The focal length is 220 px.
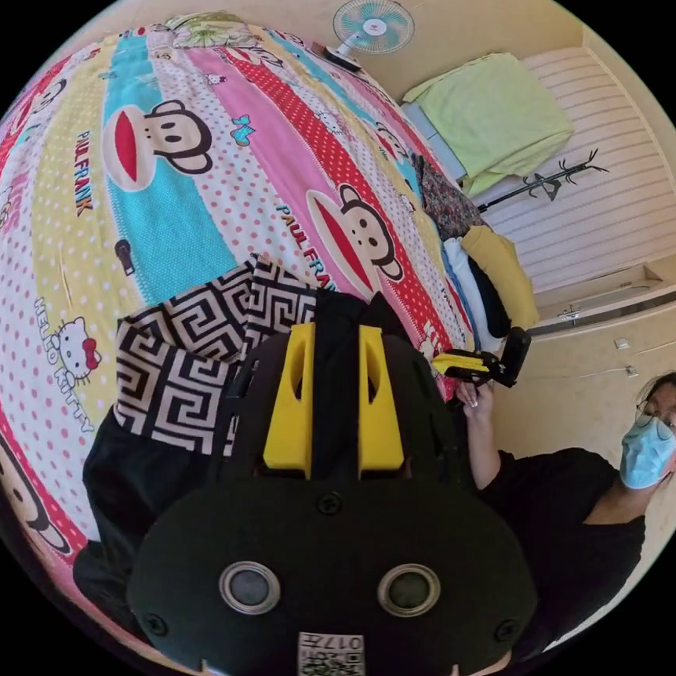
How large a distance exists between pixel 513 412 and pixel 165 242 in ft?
5.140

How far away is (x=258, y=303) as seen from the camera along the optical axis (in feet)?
0.740

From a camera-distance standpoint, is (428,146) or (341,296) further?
(428,146)

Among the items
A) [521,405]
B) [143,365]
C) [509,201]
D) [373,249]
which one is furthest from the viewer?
[509,201]

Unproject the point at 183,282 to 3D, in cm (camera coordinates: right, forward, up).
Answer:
(-15.5, 18.6, 5.4)

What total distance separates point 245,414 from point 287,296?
192mm

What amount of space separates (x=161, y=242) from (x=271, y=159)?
22.1 centimetres

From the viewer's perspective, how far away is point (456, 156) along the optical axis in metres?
1.263

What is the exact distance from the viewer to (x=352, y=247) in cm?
33.6

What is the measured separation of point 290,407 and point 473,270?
61.5cm

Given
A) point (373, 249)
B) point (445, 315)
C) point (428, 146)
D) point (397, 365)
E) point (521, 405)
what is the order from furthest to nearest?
point (521, 405)
point (428, 146)
point (445, 315)
point (373, 249)
point (397, 365)

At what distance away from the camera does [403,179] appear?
50.7 centimetres

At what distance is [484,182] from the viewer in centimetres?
137.5

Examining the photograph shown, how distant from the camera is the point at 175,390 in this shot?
153mm

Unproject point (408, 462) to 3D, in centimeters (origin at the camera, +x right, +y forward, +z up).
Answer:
(2.2, 6.2, -3.9)

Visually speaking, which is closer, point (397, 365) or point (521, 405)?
point (397, 365)

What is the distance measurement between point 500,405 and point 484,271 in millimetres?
1065

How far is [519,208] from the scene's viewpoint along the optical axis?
151.6cm

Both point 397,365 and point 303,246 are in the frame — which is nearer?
point 397,365

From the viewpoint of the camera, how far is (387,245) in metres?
0.395

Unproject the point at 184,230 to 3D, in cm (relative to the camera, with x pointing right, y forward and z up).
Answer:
(-17.0, 19.2, 11.8)

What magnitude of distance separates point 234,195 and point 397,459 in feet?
1.053

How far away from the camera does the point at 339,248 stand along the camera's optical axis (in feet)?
1.051
